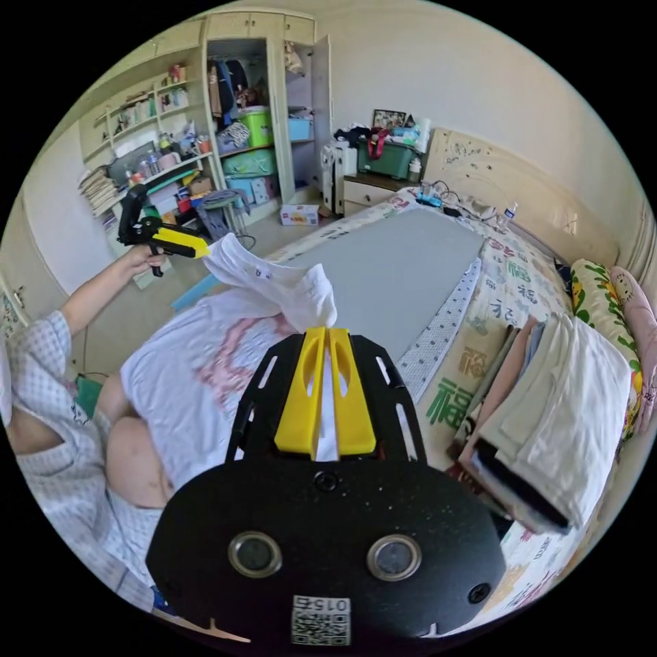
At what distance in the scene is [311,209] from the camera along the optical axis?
255.5cm

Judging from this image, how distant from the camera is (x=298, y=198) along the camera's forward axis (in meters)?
3.247

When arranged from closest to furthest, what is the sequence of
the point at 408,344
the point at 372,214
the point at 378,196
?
1. the point at 408,344
2. the point at 372,214
3. the point at 378,196

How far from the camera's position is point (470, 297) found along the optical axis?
2.678 ft

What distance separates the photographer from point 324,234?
1.178 m

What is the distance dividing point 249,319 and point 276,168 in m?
3.422

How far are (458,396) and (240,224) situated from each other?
351.3 centimetres

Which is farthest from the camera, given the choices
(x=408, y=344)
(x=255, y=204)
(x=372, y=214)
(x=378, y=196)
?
(x=255, y=204)

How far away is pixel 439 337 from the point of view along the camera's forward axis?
2.226 ft

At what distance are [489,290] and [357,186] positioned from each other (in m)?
2.191

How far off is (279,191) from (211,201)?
1740 millimetres

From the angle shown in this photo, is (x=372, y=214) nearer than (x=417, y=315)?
No

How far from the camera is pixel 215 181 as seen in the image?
202.7cm

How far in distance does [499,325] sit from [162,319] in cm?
299.9

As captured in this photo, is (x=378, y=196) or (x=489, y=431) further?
(x=378, y=196)

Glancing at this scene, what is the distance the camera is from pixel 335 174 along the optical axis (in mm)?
2259

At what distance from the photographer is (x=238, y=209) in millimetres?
2565

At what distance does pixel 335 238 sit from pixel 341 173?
6.652 feet

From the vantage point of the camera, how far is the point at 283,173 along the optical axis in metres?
2.570

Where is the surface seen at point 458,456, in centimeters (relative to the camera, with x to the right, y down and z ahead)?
(38.4, 36.3, 45.4)

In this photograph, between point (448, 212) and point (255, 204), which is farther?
point (255, 204)

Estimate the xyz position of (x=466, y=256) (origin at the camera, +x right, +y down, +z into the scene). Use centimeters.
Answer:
(87.7, -52.4, 103.8)

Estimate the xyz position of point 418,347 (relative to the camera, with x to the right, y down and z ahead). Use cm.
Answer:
(30.6, 3.7, 65.4)
